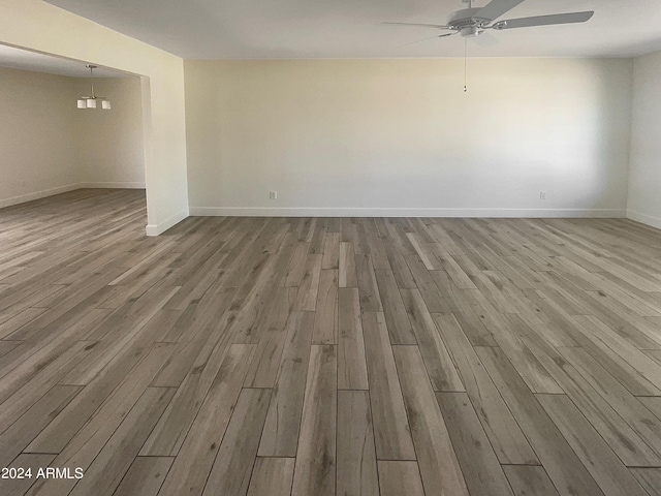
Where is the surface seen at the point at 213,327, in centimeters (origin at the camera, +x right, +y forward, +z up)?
(-83, 361, -56)

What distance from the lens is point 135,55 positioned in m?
5.95

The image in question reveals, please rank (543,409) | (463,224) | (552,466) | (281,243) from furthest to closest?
(463,224)
(281,243)
(543,409)
(552,466)

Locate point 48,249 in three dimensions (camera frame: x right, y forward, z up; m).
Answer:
(-3.23, 5.84, -0.02)

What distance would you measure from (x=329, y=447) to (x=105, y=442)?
3.27ft

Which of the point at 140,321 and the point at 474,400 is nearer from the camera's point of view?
the point at 474,400

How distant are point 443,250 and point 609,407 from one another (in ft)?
11.1

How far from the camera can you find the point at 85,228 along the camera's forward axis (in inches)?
277

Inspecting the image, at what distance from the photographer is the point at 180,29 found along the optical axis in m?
5.27

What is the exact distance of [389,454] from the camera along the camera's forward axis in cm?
219

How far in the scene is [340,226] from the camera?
7.21 m

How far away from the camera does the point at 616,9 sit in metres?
4.43

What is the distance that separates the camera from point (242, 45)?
631 cm

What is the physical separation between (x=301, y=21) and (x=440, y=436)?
4.00 m

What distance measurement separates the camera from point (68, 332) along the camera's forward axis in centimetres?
351

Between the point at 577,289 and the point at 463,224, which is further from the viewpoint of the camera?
the point at 463,224

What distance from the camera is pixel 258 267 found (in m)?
5.15

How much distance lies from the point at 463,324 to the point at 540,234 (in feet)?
12.1

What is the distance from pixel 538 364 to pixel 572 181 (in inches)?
220

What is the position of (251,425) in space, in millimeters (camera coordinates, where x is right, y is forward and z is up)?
(-373, 2406, -835)

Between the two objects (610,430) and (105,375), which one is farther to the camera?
(105,375)

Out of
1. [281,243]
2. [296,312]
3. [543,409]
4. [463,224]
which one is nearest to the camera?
[543,409]

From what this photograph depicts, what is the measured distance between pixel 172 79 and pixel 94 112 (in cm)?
457
